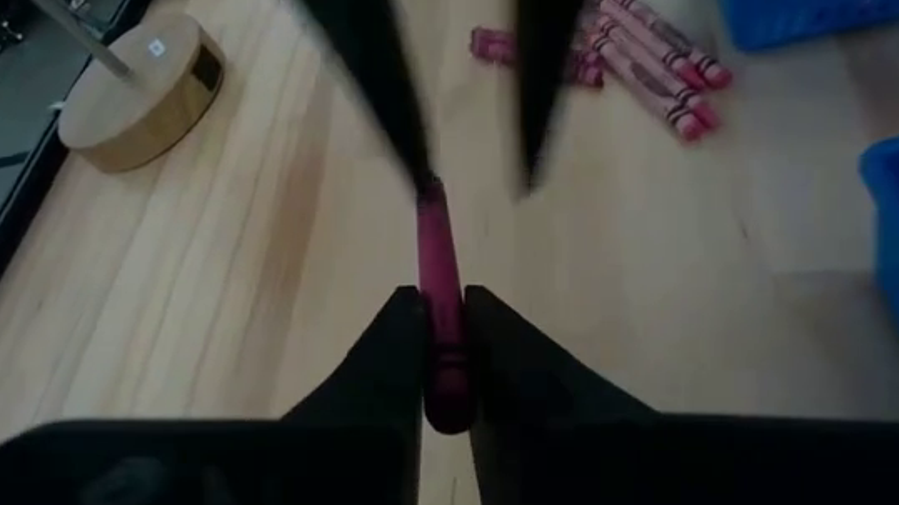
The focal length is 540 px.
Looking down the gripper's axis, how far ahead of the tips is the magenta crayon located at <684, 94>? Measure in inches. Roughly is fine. 6
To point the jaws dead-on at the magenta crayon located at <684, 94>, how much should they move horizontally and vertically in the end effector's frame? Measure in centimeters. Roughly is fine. 12 to the right, then 3 up
